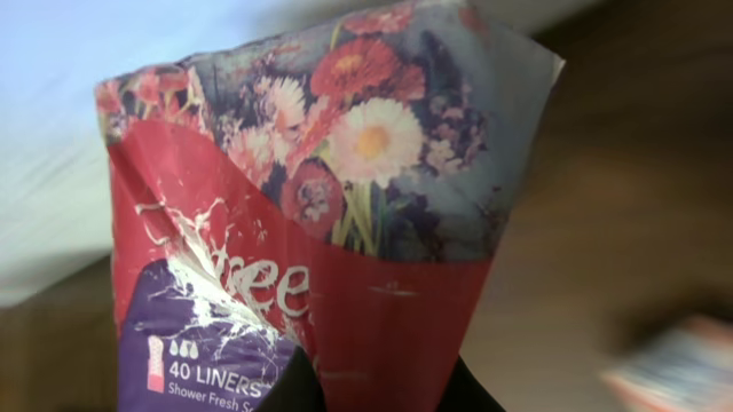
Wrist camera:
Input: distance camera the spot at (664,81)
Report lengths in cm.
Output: Around 20.2 centimetres.
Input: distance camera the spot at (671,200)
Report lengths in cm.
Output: Around 19.3 centimetres.
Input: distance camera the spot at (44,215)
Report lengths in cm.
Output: Around 36.6 centimetres.
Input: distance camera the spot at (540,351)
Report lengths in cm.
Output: Around 21.7 centimetres.
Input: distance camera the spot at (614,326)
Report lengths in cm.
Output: Around 19.9 centimetres.
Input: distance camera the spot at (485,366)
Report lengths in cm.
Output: Around 23.2 centimetres.
